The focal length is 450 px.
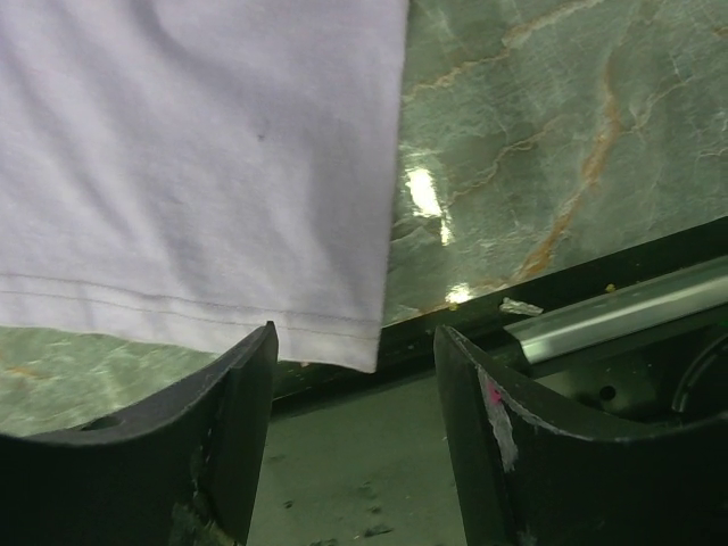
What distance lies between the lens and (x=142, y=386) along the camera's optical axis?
0.18 m

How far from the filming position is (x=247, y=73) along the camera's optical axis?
15.3 centimetres

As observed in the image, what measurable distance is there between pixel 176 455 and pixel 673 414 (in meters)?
0.17

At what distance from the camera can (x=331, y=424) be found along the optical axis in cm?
17.9

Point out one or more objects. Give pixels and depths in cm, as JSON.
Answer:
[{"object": "metal rail", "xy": [621, 316], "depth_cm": 17.1}, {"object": "lavender t-shirt", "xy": [193, 171], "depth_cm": 15.9}]

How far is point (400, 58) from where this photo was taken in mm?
152

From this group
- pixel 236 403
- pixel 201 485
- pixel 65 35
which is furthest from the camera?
pixel 65 35

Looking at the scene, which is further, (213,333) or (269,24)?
(213,333)

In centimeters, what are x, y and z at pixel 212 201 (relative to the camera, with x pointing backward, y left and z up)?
(-16.2, 5.5, 2.6)

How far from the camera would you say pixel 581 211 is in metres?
0.16

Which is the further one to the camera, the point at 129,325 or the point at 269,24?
the point at 129,325

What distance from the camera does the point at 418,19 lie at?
15.0 cm

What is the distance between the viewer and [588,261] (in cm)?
16.6

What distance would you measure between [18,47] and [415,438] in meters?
0.20

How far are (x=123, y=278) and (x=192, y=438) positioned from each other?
4.52 inches

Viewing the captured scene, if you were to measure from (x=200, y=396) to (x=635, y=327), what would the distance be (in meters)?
0.16

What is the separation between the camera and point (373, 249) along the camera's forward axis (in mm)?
165

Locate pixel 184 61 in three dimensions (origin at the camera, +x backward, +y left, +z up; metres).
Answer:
(-0.152, 0.061, 0.073)
